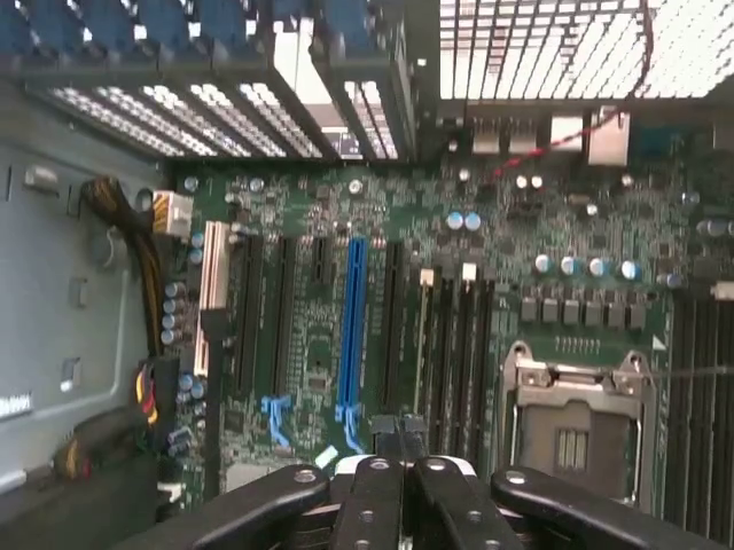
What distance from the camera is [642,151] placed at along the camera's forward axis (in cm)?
22.5

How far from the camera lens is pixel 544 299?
23.1cm

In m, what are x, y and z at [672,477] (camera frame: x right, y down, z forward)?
(0.150, 0.096, 0.217)

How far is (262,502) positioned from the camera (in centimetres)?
8.8

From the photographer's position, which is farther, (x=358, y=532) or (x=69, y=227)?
(x=69, y=227)

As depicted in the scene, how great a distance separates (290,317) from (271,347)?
0.021m

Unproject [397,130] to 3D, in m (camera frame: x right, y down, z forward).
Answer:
(0.014, -0.066, 0.198)

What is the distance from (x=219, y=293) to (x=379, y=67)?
15.8cm

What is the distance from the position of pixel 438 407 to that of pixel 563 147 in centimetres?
14.2

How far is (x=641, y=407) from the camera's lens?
22.0cm

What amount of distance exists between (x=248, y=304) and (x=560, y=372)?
0.553ft

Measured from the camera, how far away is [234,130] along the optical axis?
21.3 centimetres

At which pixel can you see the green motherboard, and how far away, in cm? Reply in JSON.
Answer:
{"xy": [310, 345], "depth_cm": 25.3}

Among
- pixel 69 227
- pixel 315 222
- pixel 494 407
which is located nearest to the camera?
pixel 69 227

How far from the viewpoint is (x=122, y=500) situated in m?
0.213

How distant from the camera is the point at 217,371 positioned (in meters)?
0.248

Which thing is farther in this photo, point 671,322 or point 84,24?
point 671,322

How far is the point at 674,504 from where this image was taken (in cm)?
21.7

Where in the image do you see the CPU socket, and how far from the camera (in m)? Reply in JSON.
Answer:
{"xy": [580, 431], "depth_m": 0.224}
